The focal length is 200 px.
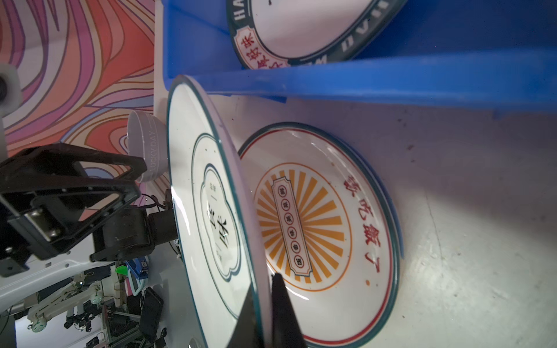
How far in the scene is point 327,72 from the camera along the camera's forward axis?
3.13 inches

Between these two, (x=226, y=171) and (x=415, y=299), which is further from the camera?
(x=415, y=299)

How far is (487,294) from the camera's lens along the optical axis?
0.120 metres

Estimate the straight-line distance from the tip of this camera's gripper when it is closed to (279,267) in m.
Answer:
0.144

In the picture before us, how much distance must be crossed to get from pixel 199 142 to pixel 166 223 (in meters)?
0.318

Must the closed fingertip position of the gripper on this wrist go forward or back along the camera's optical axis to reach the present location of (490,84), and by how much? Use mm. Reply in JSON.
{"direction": "back", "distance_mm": 44}

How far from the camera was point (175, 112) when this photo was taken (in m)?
0.155

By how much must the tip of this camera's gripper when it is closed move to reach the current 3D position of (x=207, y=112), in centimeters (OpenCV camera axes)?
(-2.5, -7.5, -1.0)

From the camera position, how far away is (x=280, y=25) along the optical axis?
192mm

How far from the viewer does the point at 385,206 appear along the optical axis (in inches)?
5.21

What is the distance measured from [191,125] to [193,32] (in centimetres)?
11.9

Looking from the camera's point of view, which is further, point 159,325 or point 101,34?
point 159,325

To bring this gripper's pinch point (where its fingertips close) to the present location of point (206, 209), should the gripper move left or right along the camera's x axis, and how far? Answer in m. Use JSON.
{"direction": "left", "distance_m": 0.050}

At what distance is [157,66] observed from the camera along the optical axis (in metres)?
0.491

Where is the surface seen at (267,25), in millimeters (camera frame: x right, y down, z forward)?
(-1, -144, 202)

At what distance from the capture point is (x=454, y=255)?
0.129 meters

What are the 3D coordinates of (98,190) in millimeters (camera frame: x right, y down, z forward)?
(-144, 14, 166)

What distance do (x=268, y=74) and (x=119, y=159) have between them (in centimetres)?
19.4

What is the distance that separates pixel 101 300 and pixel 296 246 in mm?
1331

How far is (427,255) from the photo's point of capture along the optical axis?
14.0 cm

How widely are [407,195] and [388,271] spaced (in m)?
0.054

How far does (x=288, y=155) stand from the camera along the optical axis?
20.0 centimetres

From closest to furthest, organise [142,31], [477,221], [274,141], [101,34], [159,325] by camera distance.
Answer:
[477,221]
[274,141]
[101,34]
[142,31]
[159,325]

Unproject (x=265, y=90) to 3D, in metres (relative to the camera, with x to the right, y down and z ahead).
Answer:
(-0.002, -0.042, 0.105)

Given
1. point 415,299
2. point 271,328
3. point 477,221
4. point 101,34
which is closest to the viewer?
point 271,328

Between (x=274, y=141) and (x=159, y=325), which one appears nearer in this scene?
(x=274, y=141)

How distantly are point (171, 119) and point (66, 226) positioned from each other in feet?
0.412
